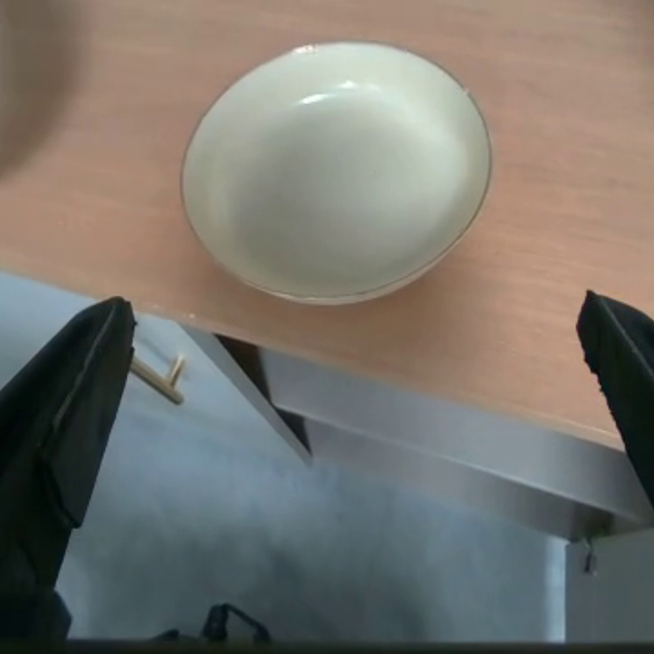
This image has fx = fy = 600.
**Question:** Before I do anything, I need to know how wide the small bowl at (336, 175) is. A rough figure will do.
**Answer:** Approx. 15 cm.

**Question:** How far does the small bowl at (336, 175) lie from the point of view of this shot? A rough figure will do.
**Answer:** Approx. 31 cm.

